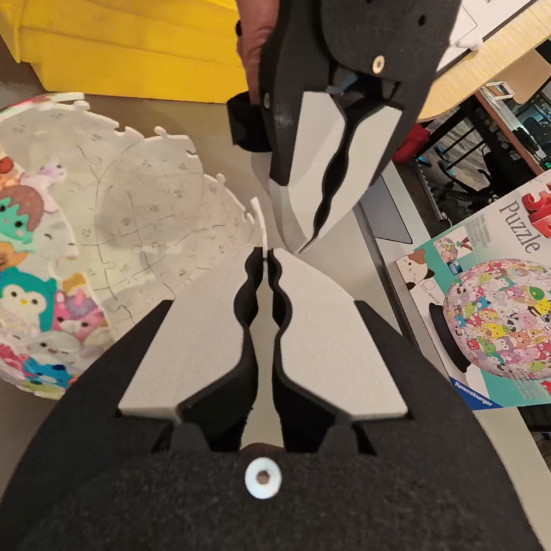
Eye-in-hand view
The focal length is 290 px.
Question: Estimate the distance from the camera to the puzzle box at [522, 284]. In cm, please.
Answer: Roughly 29.3 cm.

Question: How far from the puzzle ball at [41, 247] is the puzzle box at [522, 284] (cm)?
Answer: Roughly 37.1 cm.

Question: Compared with point [535, 54], is point [292, 19] farther from the camera? Yes or no?
Answer: No.

Question: Range to the puzzle ball at [41, 247] (cm)?
Answer: Roughly 8.1 cm.

Question: what is distance of point [540, 480] to the camera
In cm, please.
Answer: Roughly 34.6 cm.

Question: What's the camera depth reading for point [497, 36] (cm)?
Answer: Roughly 28.7 cm.

Question: Guess how far point [465, 251] is from the lens. In cm, please.
Answer: Roughly 33.4 cm.

